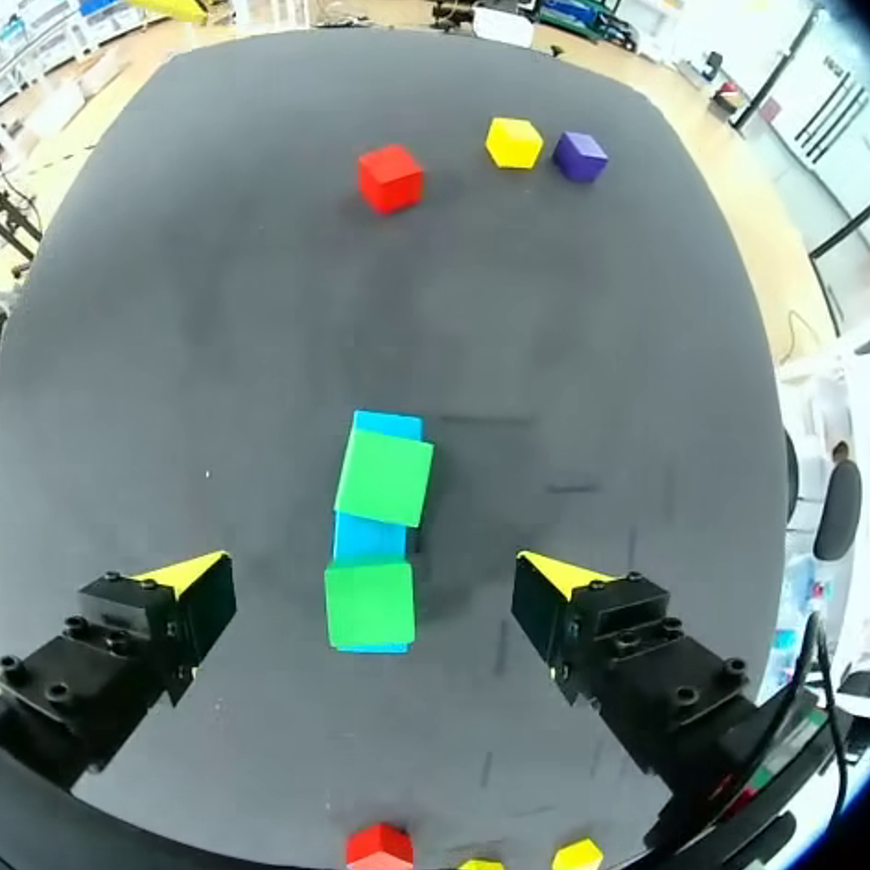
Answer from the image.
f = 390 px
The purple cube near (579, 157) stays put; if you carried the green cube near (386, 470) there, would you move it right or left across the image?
Right
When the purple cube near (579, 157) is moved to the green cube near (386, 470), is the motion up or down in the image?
Down
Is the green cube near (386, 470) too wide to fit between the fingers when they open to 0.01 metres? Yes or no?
Yes
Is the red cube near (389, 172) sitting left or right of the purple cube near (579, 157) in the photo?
Left
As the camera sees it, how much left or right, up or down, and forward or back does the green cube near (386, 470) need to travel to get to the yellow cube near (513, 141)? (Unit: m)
0.091 metres to the right, then 0.219 metres up, then 0.081 metres forward
